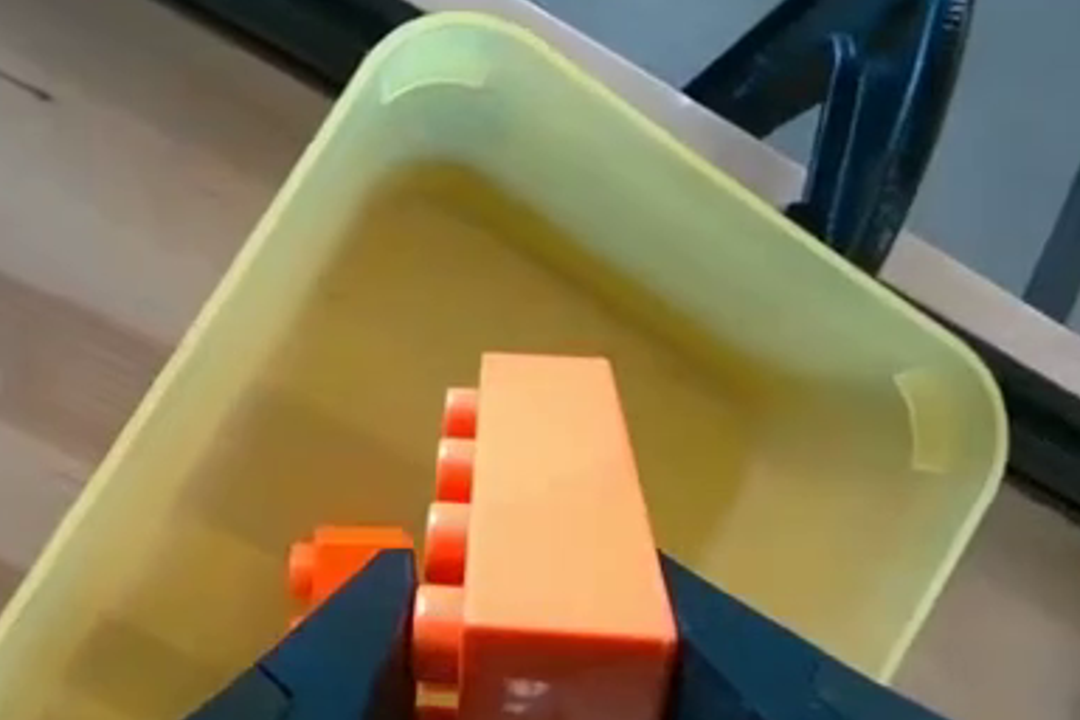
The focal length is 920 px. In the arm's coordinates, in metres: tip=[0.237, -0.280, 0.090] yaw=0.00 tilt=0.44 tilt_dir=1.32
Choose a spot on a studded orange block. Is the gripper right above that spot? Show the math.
Studded orange block: pixel (547, 594)
Spot straight below the gripper: (519, 583)
Gap right in the image ~ -0.003 m
Gap up in the image ~ 0.001 m
Image right, in the arm's axes = (cos(yaw), sin(yaw)) = (cos(0.00), sin(0.00)) = (1.000, 0.000)
Image up, in the arm's axes = (-sin(yaw), cos(yaw)) = (0.000, 1.000)
Move = gap right * image right + gap up * image up = -0.003 * (1.000, 0.000) + 0.001 * (0.000, 1.000) = (-0.003, 0.001) m
Target = tip + move = (0.237, -0.280) + (-0.003, 0.001) = (0.234, -0.279) m
Distance to move = sqrt((-0.003)**2 + 0.001**2) = 0.003 m
Lined up (within 0.02 m)? 0.003 < 0.02, so yes
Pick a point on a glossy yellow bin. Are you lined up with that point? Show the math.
Glossy yellow bin: pixel (836, 372)
Spot straight below the gripper: (519, 583)
Gap right in the image ~ 0.078 m
Gap up in the image ~ 0.034 m
Image right, in the arm's axes = (cos(yaw), sin(yaw)) = (cos(0.00), sin(0.00)) = (1.000, 0.000)
Image up, in the arm's axes = (-sin(yaw), cos(yaw)) = (0.000, 1.000)
Move = gap right * image right + gap up * image up = 0.078 * (1.000, 0.000) + 0.034 * (0.000, 1.000) = (0.078, 0.034) m
Target = tip + move = (0.237, -0.280) + (0.078, 0.034) = (0.315, -0.246) m
Distance to move = sqrt(0.078**2 + 0.034**2) = 0.085 m
Lined up (within 0.02 m)? 0.085 >= 0.02, so no
